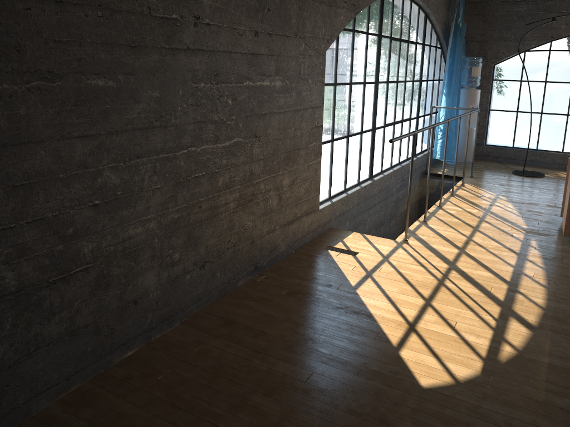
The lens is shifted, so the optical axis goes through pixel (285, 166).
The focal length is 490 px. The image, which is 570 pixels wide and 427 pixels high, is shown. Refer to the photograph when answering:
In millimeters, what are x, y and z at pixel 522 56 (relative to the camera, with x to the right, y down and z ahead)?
(10266, -4701, 21196)

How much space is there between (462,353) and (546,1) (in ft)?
19.1

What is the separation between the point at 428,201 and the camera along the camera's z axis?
629cm

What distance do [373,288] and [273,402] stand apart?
1174mm

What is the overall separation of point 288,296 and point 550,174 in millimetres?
4974

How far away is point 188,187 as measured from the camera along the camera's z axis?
7.80 ft

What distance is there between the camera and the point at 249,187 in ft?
9.32

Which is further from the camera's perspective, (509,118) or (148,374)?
(509,118)

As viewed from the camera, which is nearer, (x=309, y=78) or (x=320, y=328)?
(x=320, y=328)

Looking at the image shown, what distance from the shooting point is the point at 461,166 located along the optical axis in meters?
6.68

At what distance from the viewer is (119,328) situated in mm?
2101

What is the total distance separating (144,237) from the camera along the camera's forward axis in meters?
2.16

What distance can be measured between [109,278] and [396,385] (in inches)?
49.4

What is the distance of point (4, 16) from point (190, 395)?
150cm

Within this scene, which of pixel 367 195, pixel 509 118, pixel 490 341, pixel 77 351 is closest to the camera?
pixel 77 351

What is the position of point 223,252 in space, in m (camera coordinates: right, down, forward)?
(-0.34, 0.47, 2.70)

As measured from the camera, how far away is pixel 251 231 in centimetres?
292

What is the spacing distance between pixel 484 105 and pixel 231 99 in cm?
549

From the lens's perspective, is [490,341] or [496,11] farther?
[496,11]

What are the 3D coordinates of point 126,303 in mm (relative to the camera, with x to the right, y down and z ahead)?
(-685, 595, 2117)

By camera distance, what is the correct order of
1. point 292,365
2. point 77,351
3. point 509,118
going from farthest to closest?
1. point 509,118
2. point 292,365
3. point 77,351

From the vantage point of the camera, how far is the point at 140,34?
200 cm

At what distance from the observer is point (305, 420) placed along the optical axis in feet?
5.89
